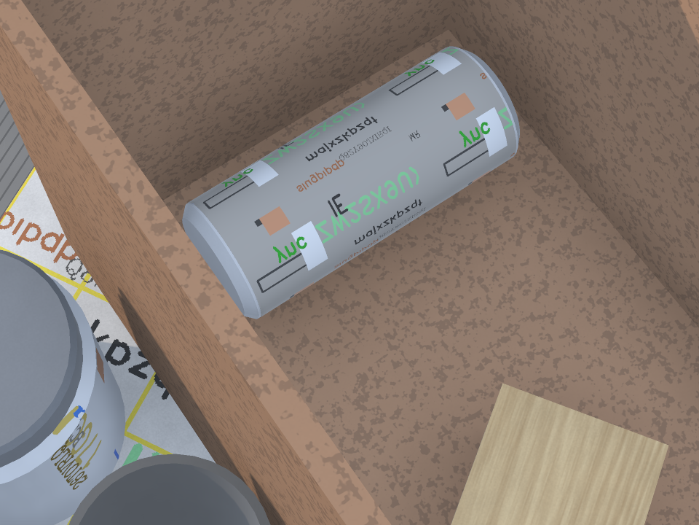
How far does the can at x=353, y=179 lie from the point of view of this shot? Report lengths in inches. Roughly is fine.
20 inches
How far does the point at x=637, y=510 lie from the point of view of this shot? Report lengths in inches. Roughly is fine.
18 inches
How far does the point at x=365, y=117 lie from the point of view of this shot? Report lengths in inches. Roughly is fine.
21 inches
How far does the point at x=285, y=135 lie from the point of view of this shot? Report lengths in inches. Roughly is fine.
23 inches
How far does the point at x=451, y=475 lie from the point of view of this shot? Report lengths in inches. Roughly is fine.
21 inches
How far does the point at x=610, y=181 lie from the point of view of this shot? Report lengths in inches. Roughly is fine.
22 inches
